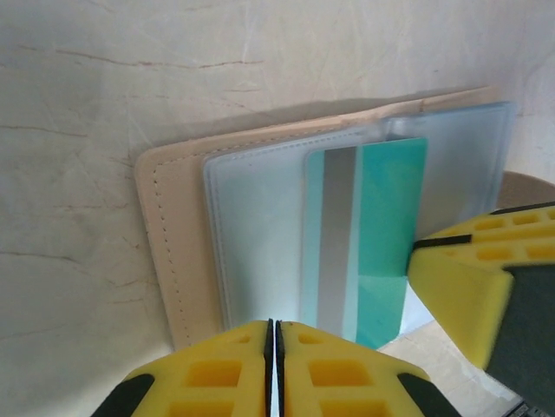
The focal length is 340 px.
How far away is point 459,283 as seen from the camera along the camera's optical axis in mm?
110

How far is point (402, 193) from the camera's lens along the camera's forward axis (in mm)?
122

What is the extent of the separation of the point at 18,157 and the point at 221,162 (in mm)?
42

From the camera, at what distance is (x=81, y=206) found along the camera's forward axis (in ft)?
0.235

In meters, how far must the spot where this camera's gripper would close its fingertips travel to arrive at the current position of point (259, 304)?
0.015

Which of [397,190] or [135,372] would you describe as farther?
[397,190]

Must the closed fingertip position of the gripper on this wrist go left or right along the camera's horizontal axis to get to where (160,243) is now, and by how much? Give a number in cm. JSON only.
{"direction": "left", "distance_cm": 2.8}

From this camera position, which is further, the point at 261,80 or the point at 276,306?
the point at 276,306

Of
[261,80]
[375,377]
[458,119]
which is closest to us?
[375,377]

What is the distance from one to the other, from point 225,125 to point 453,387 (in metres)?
0.257

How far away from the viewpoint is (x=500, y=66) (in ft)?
0.496

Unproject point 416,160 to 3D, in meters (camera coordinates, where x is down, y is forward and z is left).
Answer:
(-0.018, 0.122, -0.052)

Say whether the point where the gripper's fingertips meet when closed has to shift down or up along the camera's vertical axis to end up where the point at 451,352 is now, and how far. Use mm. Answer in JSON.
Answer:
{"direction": "down", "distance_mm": 57}

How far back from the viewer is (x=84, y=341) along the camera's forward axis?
0.264 feet

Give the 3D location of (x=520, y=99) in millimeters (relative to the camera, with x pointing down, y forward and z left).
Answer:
(-56, 171, -126)

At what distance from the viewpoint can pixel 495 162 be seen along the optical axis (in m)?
0.163

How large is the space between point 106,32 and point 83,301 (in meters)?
0.058

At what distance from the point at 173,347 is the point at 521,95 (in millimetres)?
197

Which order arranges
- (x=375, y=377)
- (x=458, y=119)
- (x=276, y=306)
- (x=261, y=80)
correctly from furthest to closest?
(x=458, y=119)
(x=276, y=306)
(x=261, y=80)
(x=375, y=377)

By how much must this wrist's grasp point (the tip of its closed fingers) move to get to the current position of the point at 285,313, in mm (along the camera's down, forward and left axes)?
(-1, 19, -4)

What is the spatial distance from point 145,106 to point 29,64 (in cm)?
2.1

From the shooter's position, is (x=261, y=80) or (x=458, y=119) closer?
(x=261, y=80)

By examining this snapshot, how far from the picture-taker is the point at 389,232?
0.124 meters

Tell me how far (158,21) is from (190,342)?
0.082 meters

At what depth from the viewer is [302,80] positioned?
94 mm

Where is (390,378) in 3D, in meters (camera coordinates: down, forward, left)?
(0.030, 0.061, -0.021)

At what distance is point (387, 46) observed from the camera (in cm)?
10.8
